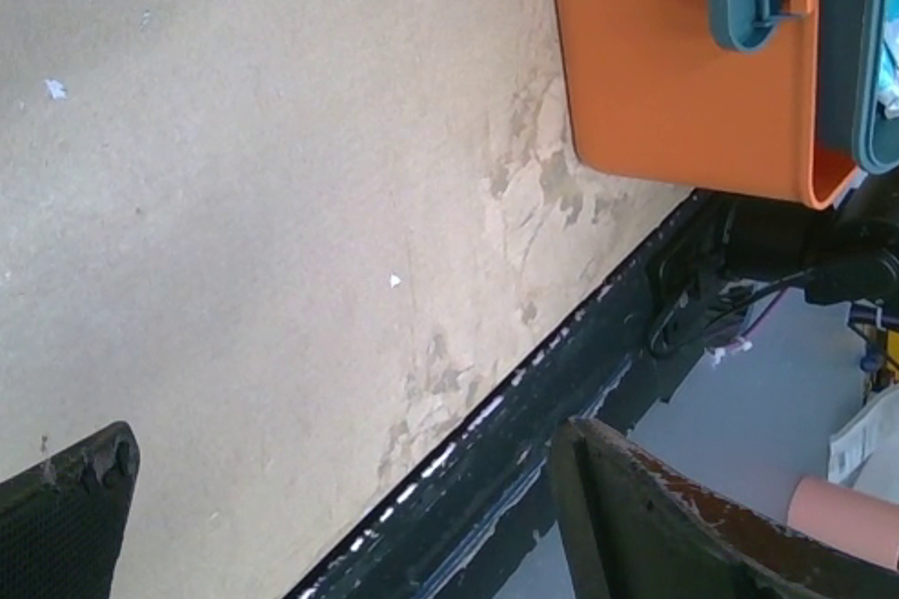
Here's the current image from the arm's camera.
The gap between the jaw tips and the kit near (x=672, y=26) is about 27.9 centimeters.
